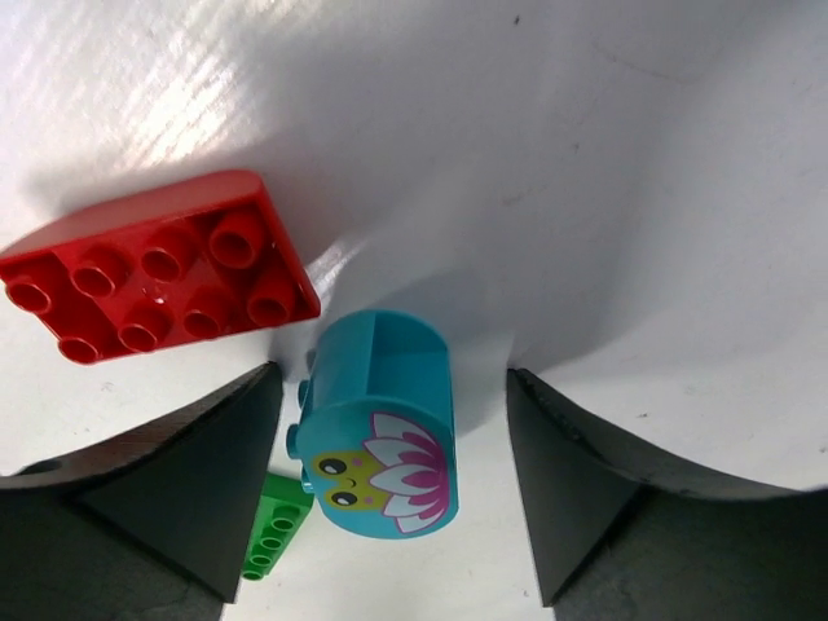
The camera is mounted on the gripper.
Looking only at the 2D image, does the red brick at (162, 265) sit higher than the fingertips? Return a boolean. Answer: True
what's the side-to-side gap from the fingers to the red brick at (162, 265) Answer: Left: 0.045 metres
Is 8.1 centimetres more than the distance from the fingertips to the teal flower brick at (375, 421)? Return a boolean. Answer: True
